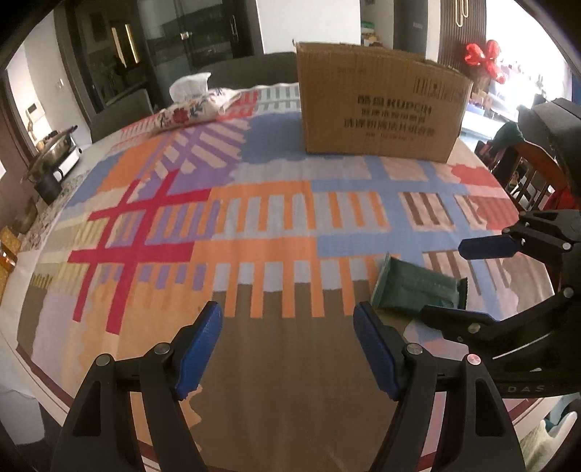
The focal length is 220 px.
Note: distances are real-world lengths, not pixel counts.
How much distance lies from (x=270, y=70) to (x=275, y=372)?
77.9 cm

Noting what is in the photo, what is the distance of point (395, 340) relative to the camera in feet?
0.255

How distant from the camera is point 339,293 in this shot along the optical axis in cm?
17.7

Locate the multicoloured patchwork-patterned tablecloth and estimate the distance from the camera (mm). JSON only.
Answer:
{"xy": [254, 217], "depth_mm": 232}

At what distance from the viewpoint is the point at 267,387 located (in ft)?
0.458

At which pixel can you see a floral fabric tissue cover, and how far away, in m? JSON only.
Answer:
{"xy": [196, 108], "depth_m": 0.382}

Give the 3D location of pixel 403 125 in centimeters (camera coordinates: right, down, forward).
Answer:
(15.0, -15.7, 22.9)

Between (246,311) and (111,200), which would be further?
(111,200)

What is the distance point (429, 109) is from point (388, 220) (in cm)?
16.5

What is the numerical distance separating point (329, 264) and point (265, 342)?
0.085 metres

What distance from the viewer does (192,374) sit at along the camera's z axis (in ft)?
0.226

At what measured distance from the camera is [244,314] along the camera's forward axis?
0.174 m

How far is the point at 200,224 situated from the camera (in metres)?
0.235

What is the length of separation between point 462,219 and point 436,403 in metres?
0.204

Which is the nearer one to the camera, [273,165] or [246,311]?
[246,311]

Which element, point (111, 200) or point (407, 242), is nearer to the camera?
point (407, 242)

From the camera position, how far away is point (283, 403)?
13.2cm

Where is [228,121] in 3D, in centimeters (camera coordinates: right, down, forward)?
(-12.2, -25.7, 39.6)

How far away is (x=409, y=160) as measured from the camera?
0.895 ft
